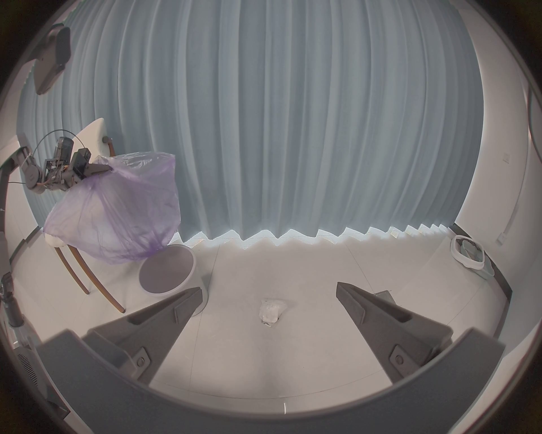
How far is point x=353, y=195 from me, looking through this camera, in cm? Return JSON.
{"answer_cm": 73.5}

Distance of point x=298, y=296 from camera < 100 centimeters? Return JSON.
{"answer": true}

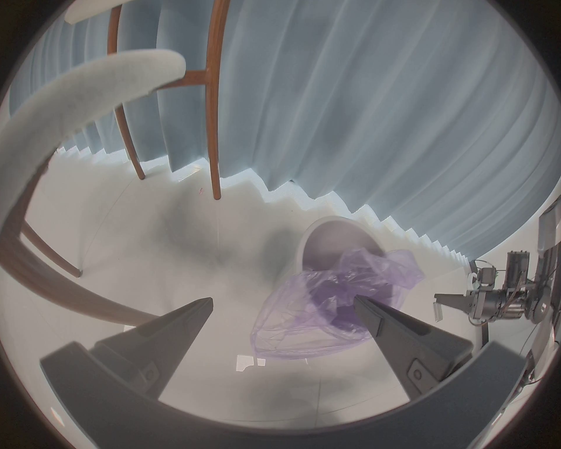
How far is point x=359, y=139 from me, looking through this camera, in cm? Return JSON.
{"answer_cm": 40.0}

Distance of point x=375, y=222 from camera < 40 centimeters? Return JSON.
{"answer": false}

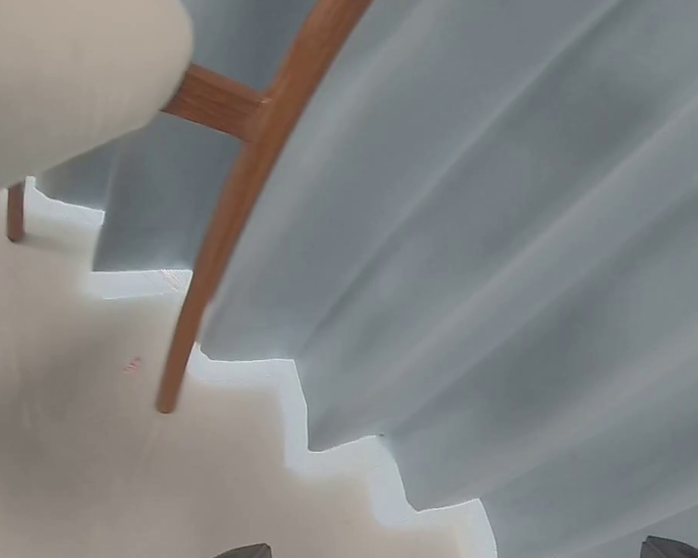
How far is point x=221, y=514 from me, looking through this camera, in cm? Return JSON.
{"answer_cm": 42.3}

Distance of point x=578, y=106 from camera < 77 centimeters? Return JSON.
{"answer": true}

